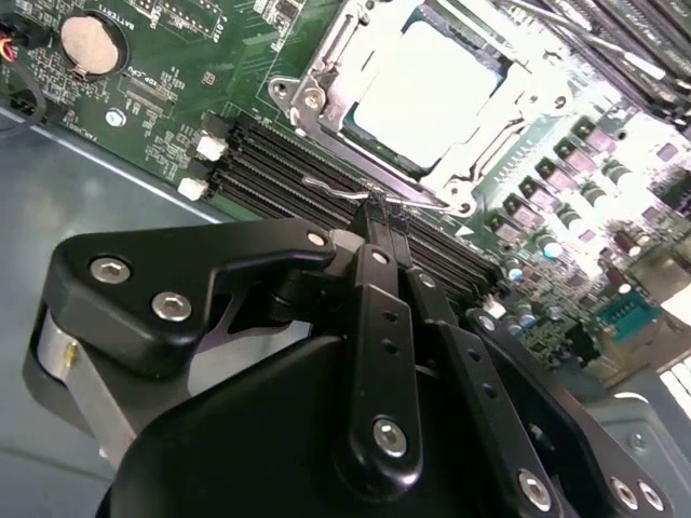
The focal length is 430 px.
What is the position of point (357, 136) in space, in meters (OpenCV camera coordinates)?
(0.006, -0.049, 0.173)

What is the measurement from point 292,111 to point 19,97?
10.4 centimetres

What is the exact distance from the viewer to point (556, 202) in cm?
18.9

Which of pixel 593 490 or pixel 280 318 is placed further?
pixel 280 318

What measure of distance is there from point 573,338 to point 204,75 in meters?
0.222

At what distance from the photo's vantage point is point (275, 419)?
0.065 metres

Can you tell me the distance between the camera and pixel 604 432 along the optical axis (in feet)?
0.300

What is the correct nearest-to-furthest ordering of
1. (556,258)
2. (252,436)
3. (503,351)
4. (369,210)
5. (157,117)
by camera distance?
1. (252,436)
2. (503,351)
3. (369,210)
4. (157,117)
5. (556,258)

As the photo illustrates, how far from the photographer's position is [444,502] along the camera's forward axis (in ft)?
0.211

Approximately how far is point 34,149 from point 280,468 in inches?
6.62

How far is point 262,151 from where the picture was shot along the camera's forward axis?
179 millimetres

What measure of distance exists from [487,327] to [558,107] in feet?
0.342

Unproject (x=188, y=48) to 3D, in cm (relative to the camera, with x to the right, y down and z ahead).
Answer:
(-5.8, -7.8, 15.9)

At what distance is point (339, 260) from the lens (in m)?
0.120

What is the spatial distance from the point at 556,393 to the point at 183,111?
16.4 centimetres

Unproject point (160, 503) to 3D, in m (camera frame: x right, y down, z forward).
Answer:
(-0.021, 0.028, 0.049)

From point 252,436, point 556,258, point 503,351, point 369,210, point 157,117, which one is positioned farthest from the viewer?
point 556,258

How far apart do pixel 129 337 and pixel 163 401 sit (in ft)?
0.038

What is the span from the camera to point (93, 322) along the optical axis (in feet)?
0.222

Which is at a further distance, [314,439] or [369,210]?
[369,210]

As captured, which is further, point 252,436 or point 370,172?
point 370,172

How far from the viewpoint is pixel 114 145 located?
18.1 centimetres

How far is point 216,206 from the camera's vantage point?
19.4 centimetres
